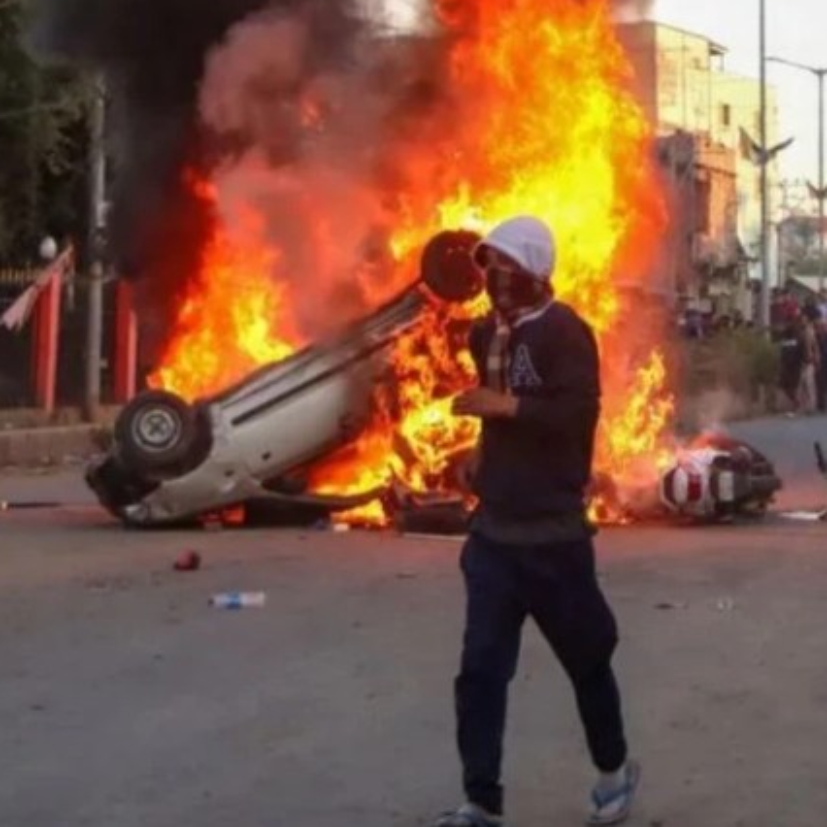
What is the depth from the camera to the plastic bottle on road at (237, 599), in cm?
1190.6
